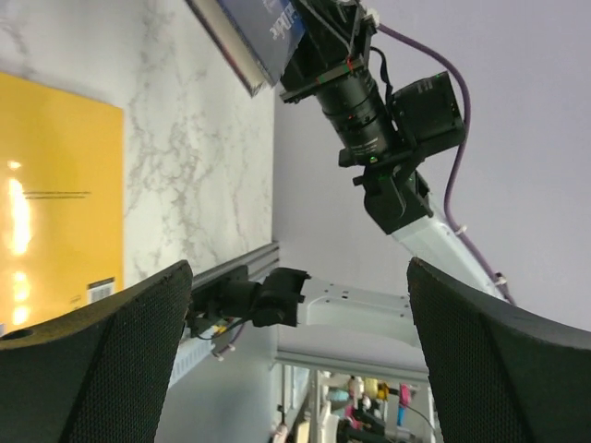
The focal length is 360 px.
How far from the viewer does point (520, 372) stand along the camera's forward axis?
7.0cm

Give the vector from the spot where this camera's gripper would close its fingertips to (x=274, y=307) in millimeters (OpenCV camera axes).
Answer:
(-37, 108, 387)

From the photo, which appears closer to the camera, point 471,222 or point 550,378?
point 550,378

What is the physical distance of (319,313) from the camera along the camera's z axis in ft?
1.739

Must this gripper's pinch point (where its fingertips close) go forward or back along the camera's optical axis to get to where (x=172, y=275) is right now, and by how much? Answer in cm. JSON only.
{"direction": "back", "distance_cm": 2.1}

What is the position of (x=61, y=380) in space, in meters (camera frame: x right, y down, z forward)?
(-0.047, 0.031, 0.070)

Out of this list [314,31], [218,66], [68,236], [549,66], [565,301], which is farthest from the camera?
[565,301]

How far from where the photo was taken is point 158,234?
0.453m

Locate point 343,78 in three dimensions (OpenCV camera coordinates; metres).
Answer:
(0.036, -0.119, 0.300)

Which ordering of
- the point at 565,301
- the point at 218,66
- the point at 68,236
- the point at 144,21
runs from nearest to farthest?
the point at 68,236 < the point at 144,21 < the point at 218,66 < the point at 565,301

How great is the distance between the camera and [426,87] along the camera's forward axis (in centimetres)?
33.4

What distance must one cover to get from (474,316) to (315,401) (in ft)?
4.668

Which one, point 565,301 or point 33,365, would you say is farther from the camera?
point 565,301

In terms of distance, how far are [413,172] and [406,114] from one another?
0.204 ft

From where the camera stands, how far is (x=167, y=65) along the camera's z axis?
1.476 feet

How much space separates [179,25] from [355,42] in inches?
10.99

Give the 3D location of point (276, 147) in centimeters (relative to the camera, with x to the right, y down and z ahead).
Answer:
(-5.8, -18.0, 86.6)

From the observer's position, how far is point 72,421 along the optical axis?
0.242 feet

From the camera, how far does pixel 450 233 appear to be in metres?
0.416

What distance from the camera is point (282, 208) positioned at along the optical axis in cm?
88.4

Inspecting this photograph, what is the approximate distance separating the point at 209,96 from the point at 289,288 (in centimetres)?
31.7

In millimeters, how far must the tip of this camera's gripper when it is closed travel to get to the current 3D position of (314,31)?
206

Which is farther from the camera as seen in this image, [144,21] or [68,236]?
[144,21]

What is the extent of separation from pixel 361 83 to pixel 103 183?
260mm

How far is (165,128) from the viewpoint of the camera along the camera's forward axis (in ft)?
1.486

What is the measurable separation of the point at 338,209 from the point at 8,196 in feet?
2.186

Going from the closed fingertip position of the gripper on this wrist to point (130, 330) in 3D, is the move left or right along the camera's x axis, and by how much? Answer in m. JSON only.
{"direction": "left", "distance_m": 0.044}
